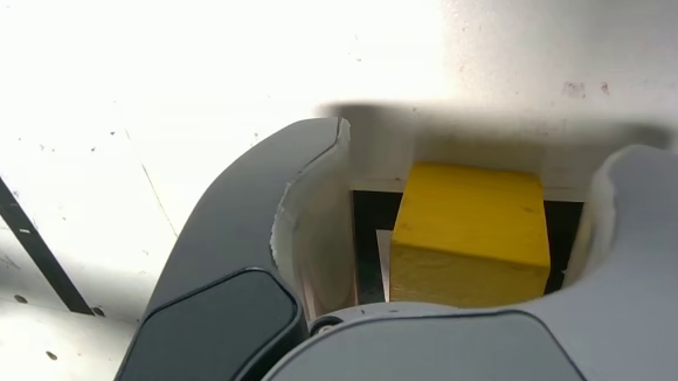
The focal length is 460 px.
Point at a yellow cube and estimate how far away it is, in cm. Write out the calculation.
Pixel: (470, 231)
Edges: (394, 229), (547, 244)
Span in the image = √((547 − 394)² + (244 − 229)²) = 154 px
Actual span ≈ 3.9 cm
Distance = focal length × actual span ÷ span in the image = 460 × 3.9 ÷ 154 = 11.6 cm
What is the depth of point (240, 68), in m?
0.151
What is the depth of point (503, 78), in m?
0.129
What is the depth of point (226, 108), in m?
0.162
